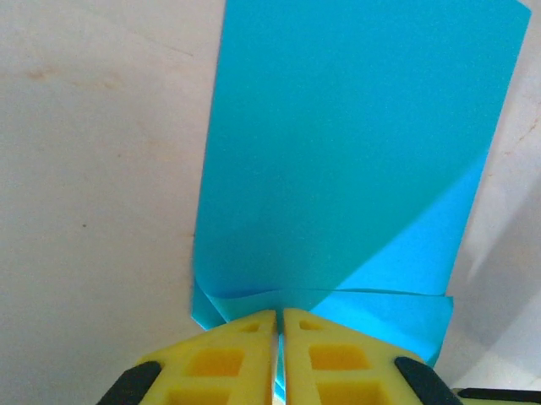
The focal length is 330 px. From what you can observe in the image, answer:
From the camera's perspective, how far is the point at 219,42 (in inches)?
2.79

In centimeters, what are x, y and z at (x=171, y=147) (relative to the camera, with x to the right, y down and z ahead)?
(-2.1, -1.2, 7.1)

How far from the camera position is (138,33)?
64 mm

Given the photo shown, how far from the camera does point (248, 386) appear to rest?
0.182ft

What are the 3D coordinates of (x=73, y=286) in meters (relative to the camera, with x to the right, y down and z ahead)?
(-0.041, 0.017, 0.068)

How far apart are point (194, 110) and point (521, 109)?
12.9 cm

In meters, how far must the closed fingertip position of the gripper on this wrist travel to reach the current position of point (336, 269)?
0.024

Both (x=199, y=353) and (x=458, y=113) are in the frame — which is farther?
(x=458, y=113)

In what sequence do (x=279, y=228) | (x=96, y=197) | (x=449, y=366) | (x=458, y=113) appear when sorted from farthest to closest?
(x=449, y=366)
(x=458, y=113)
(x=279, y=228)
(x=96, y=197)

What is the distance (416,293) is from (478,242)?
3.7 centimetres

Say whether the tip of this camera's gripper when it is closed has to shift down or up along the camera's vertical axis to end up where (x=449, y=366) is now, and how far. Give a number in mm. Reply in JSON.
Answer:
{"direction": "down", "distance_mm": 38}

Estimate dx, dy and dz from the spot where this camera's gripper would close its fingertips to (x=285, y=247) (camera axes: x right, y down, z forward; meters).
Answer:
(0.002, -0.022, -0.003)

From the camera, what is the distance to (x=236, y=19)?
0.235ft

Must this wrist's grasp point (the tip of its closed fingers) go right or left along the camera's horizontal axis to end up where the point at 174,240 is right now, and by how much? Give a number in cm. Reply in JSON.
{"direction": "left", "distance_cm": 2.4}

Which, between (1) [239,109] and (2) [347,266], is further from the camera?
(2) [347,266]

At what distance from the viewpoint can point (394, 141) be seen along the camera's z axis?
0.328 feet

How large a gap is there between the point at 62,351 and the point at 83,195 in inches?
1.34

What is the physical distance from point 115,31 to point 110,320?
0.060m

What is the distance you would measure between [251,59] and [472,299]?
0.136m

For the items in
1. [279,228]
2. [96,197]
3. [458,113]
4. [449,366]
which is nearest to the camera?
[96,197]

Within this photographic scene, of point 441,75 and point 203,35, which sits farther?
point 441,75

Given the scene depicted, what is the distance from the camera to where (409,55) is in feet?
0.312

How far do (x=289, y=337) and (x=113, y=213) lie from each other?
0.150 feet

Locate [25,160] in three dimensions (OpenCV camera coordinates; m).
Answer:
(-0.045, -0.008, 0.060)

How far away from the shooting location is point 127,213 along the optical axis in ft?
0.229

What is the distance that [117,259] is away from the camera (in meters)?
0.071

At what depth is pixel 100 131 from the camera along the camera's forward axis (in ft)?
0.211
